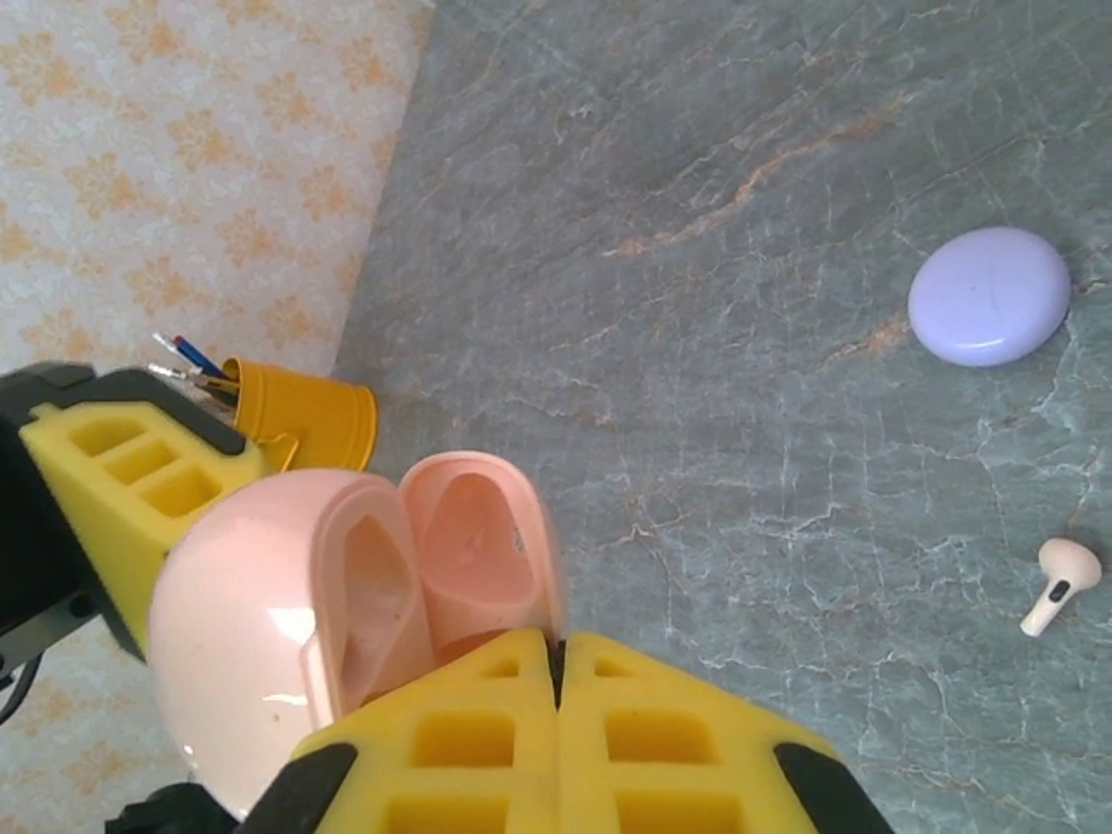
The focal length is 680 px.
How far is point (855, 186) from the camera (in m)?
0.297
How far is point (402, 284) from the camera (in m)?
0.607
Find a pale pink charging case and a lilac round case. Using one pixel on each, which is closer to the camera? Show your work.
Pale pink charging case: at (325, 586), depth ≈ 7.3 cm
Lilac round case: at (991, 294), depth ≈ 22.9 cm
Comparison: 7.3 < 22.9
Closer to the camera: pale pink charging case
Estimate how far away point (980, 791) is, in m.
0.221
